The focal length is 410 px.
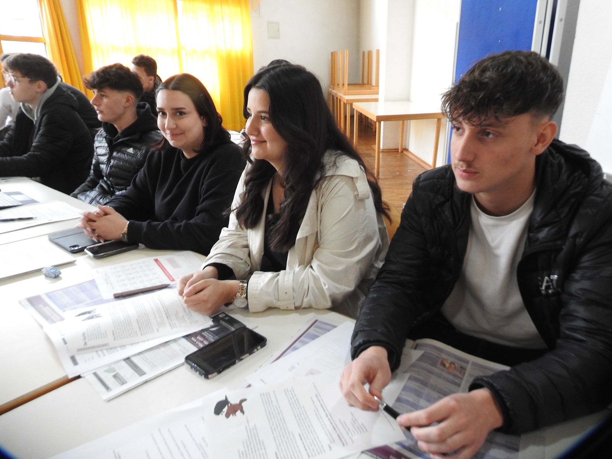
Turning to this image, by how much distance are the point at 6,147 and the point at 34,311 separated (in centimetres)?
241

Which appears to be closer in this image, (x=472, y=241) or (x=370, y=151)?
(x=472, y=241)

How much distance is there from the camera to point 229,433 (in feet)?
2.03

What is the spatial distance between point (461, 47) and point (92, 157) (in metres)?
2.52

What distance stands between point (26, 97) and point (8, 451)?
2.61m

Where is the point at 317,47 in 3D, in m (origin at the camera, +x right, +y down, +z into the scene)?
(0.20, -3.09, 6.93)

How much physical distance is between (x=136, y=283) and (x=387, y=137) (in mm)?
4718

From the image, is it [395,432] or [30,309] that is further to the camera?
[30,309]

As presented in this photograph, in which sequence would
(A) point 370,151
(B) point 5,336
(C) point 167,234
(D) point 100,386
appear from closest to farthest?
(D) point 100,386 < (B) point 5,336 < (C) point 167,234 < (A) point 370,151

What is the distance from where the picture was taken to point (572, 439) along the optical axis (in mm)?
602

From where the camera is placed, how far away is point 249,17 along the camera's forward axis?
6.28 meters

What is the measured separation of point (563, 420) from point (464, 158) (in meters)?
0.48

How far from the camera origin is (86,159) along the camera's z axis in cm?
269

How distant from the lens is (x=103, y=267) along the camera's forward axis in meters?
1.20

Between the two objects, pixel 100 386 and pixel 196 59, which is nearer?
pixel 100 386

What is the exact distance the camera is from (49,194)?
6.47 feet

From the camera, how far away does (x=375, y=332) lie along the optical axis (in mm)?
783

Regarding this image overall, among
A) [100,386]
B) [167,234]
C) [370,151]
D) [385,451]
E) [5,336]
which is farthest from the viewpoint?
[370,151]

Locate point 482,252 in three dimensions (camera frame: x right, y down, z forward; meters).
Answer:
(0.40, 0.05, 0.92)

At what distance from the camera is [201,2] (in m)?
5.84

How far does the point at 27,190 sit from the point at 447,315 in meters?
2.07

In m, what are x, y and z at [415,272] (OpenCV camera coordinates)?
(0.26, 0.10, 0.95)

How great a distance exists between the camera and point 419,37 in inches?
175
